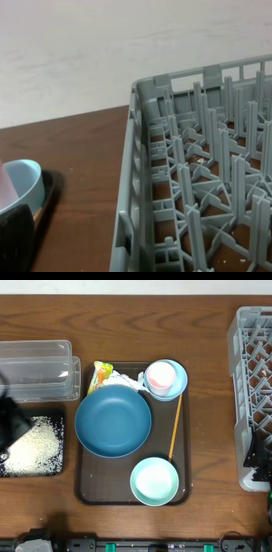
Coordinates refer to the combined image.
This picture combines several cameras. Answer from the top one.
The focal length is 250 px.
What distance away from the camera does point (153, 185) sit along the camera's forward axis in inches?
13.19

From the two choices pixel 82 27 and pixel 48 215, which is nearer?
pixel 48 215

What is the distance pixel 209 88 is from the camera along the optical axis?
457 millimetres

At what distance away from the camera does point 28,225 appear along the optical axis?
96 millimetres

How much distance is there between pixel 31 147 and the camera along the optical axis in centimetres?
53.5

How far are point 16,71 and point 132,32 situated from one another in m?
0.293

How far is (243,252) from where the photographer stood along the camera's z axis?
0.223 m

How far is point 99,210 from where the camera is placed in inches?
13.04

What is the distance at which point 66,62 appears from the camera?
0.578 meters

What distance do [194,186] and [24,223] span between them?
0.244m

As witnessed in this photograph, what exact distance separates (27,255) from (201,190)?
24.2cm

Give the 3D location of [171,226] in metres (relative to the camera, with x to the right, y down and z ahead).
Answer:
(0.040, 0.101, 0.272)

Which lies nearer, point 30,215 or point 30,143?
point 30,215

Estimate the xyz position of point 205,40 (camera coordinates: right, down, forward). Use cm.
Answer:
(15.7, -21.4, 53.9)

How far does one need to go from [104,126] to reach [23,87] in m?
0.239

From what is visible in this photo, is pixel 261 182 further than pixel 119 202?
Yes

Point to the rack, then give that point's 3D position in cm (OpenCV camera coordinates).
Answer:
(212,151), at (11.1, 2.2, 34.9)

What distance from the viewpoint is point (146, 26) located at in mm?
531
